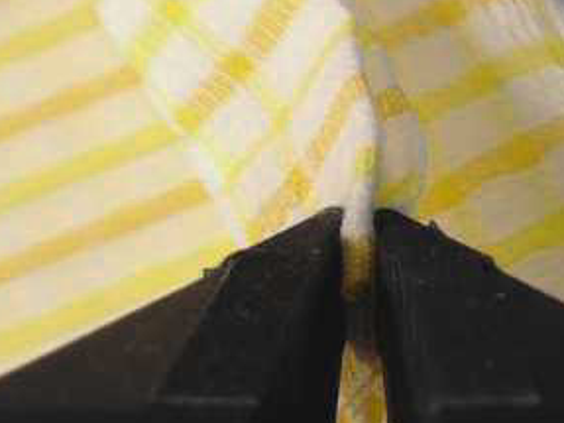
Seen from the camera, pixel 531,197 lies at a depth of 20.7 centimeters.
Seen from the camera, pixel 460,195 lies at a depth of 20.9 centimeters.
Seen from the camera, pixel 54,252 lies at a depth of 21.9 centimeters.
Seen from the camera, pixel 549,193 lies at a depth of 20.7 centimeters.
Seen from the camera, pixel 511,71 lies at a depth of 21.4 centimeters.
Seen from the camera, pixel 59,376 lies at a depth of 9.2 centimeters.
